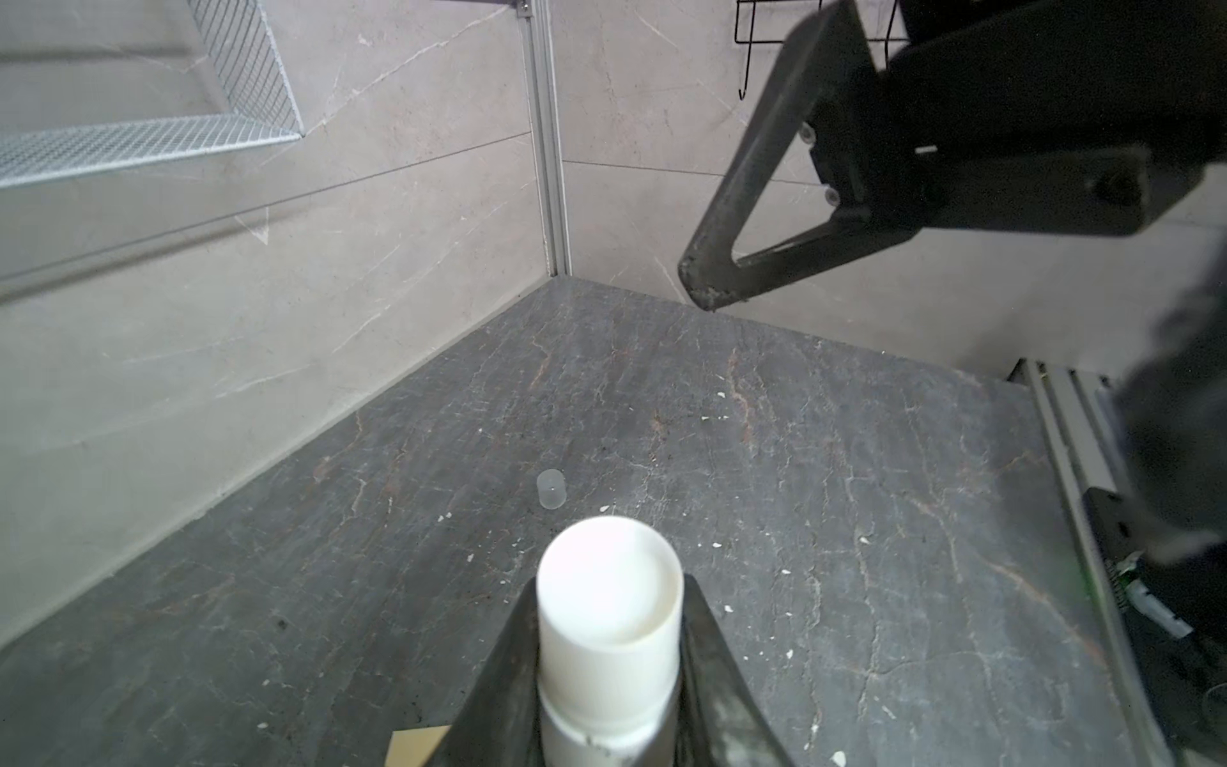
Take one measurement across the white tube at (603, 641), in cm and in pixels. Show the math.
True size ≈ 2.0 cm
Opposite edges: (540, 642), (678, 640)
Apparent size = √((678 - 540)² + (642 - 640)²) = 138 px
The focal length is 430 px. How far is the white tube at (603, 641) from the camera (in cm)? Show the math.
Distance = focal length · true size / apparent size = 430 · 2.0 / 138 = 6.2 cm
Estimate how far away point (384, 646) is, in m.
0.315
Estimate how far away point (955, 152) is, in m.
0.117
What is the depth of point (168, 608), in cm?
34.2
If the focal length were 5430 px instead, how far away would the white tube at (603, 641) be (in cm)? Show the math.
Distance = focal length · true size / apparent size = 5430 · 2.0 / 138 = 78.7 cm
